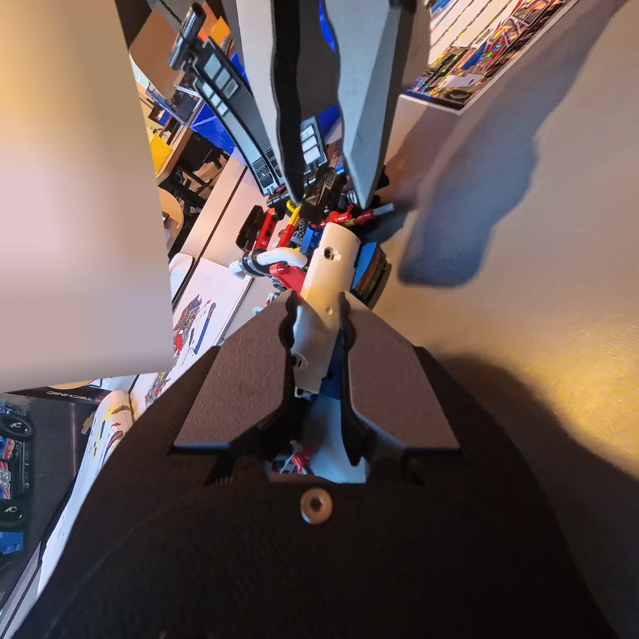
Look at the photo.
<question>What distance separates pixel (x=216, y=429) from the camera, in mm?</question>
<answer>67 millimeters</answer>
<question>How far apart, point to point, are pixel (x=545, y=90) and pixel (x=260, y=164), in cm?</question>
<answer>18.2 centimeters</answer>
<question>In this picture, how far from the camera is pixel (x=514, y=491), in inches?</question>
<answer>2.2 inches</answer>
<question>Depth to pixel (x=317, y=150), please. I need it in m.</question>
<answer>0.180 meters</answer>
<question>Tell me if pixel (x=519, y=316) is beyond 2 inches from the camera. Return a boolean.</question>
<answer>true</answer>
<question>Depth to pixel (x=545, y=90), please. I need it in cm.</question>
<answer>15.3 centimeters</answer>
